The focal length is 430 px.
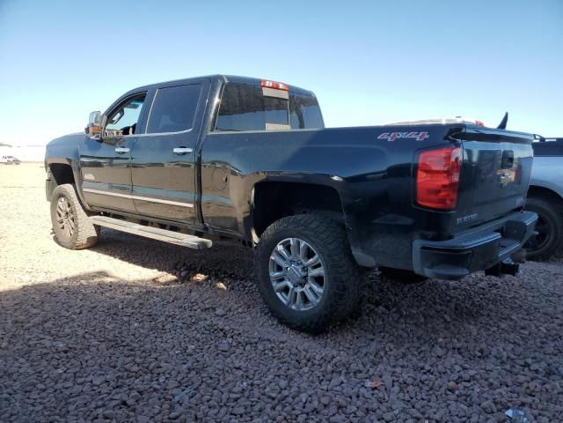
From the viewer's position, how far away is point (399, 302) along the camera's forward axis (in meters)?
3.78

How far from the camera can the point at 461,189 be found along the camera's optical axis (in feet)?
8.51

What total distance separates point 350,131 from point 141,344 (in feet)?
6.76

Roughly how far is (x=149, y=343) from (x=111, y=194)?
2.58 meters

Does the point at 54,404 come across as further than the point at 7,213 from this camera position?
No

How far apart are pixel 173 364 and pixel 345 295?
1223 millimetres

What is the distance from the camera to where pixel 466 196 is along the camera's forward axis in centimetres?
266

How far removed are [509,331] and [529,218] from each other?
3.13 ft

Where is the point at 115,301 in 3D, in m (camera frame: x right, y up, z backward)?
(-1.46, -0.79, -3.75)

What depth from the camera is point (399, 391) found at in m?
2.50

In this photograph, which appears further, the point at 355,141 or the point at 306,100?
the point at 306,100

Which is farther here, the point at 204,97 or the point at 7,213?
the point at 7,213

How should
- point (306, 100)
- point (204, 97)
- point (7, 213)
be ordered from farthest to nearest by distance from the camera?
point (7, 213) → point (306, 100) → point (204, 97)

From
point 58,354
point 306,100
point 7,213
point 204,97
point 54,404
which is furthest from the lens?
point 7,213

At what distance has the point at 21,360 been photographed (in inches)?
106

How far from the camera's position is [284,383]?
256 centimetres

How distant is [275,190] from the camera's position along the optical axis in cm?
352

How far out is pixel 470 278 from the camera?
448cm

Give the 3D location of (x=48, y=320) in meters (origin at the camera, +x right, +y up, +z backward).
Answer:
(-1.79, -0.83, -3.28)

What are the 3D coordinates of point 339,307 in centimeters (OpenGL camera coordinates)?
(40, -68, -300)

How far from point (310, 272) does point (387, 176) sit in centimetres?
93

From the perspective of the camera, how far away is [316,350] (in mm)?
2975

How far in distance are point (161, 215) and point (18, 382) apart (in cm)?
220
